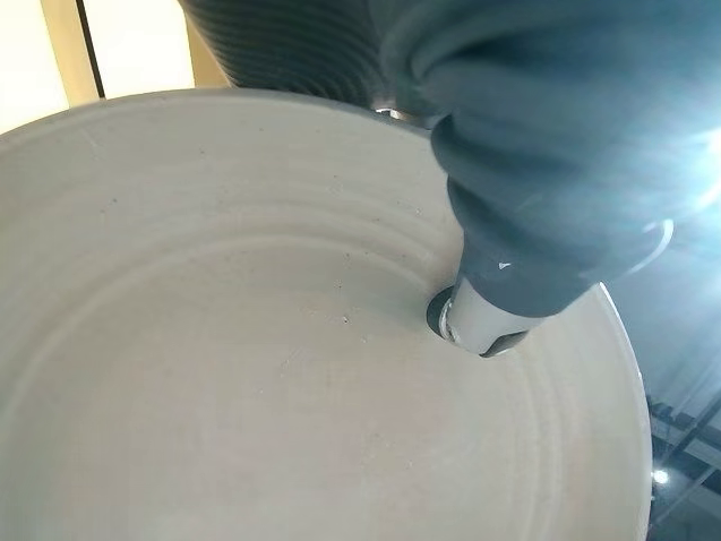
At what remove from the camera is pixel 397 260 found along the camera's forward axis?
4.39 inches

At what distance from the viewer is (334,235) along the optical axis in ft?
0.358

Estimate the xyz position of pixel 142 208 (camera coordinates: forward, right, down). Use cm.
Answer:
(8.8, -5.2, -1.5)

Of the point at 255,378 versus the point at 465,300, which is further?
the point at 255,378

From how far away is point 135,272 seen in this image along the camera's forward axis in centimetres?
9.6

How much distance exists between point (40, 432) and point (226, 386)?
1.69 inches

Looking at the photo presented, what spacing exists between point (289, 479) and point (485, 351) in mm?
68

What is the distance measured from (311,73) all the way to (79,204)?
59mm

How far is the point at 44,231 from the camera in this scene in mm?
79

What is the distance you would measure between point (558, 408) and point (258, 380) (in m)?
0.093

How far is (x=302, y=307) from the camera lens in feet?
0.370

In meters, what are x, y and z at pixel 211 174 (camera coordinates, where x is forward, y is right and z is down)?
(0.088, -0.036, -0.023)

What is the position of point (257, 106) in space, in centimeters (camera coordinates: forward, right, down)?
(7.7, -2.1, -3.4)

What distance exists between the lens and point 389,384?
4.39 inches

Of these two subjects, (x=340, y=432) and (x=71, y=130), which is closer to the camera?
(x=71, y=130)

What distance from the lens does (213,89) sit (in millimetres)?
75

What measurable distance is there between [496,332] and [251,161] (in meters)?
0.070

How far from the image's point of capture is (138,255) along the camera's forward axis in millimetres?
94

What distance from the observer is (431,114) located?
78 millimetres

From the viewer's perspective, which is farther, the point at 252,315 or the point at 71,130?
the point at 252,315
